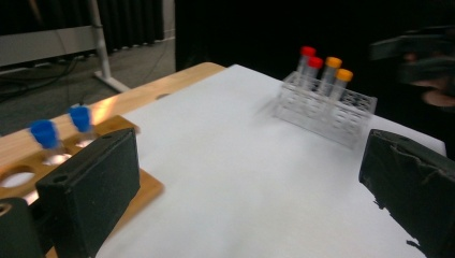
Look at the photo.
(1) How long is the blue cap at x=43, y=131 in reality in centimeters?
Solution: Maybe 2.4 cm.
